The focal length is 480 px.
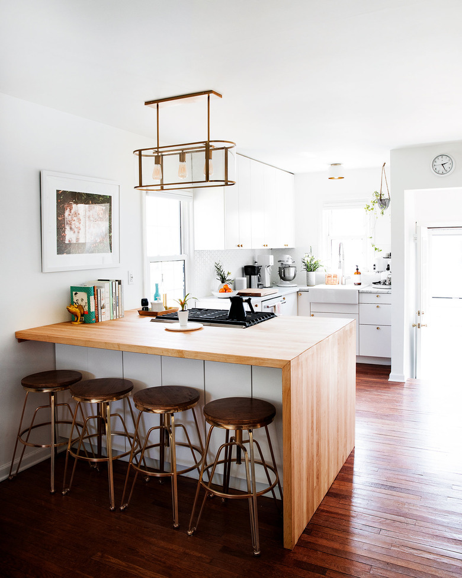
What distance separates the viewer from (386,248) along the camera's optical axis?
651 cm

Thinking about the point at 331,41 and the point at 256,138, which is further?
the point at 256,138

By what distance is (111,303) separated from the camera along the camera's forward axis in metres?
3.72

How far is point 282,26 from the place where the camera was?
218cm

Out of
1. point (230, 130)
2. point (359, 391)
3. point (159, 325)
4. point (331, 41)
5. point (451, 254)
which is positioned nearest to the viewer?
point (331, 41)

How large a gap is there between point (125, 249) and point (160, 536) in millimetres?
2401

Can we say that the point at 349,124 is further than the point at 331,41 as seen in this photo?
Yes

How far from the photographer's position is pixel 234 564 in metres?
2.24

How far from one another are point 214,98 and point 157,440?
7.60 ft

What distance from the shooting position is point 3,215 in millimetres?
3090

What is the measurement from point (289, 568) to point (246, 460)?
1.67 ft

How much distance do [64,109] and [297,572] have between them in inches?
126

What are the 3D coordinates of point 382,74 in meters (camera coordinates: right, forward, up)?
(0.90, 2.85, 1.27)

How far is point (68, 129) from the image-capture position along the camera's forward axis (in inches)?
139

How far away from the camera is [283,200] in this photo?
6.48 meters

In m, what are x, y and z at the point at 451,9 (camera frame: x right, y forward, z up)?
(0.95, 2.07, 1.21)

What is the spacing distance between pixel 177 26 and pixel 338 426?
96.9 inches

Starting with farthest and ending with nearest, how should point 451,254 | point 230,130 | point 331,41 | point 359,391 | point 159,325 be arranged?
point 451,254 > point 359,391 > point 230,130 > point 159,325 > point 331,41

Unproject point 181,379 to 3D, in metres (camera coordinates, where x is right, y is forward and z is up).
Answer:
(-0.31, 3.01, -0.56)

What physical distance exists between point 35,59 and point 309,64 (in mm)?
1470

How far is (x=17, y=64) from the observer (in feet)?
8.54

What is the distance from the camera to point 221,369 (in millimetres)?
2836

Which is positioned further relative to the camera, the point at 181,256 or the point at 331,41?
the point at 181,256
